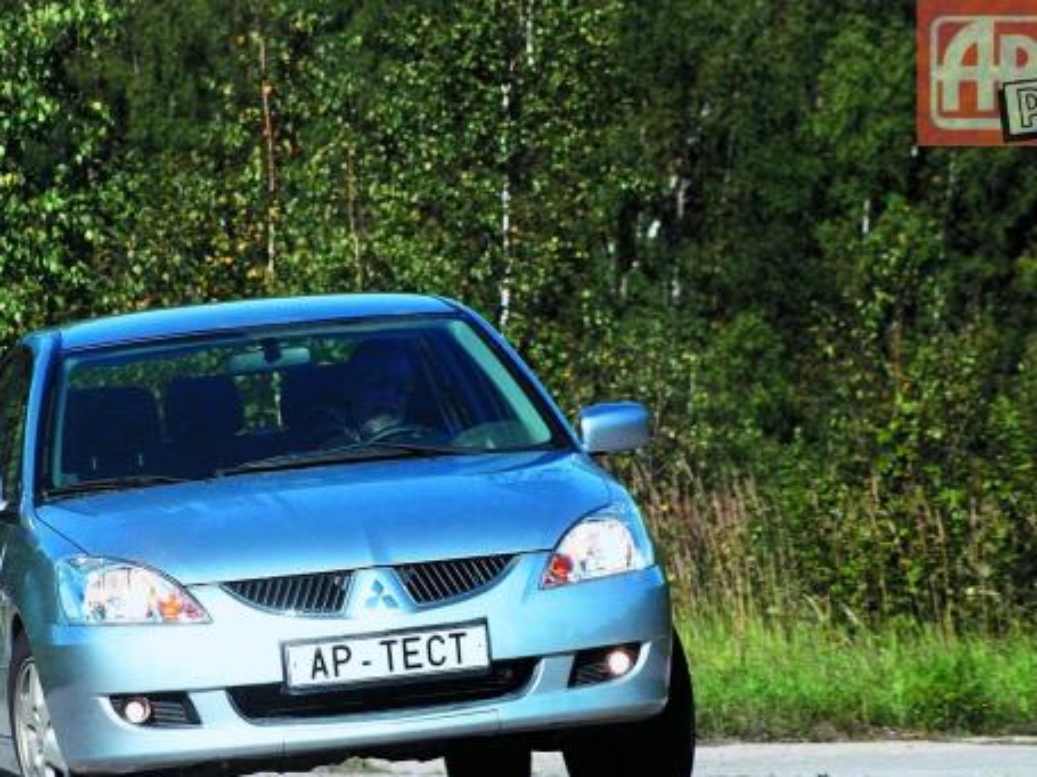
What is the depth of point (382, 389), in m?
20.672
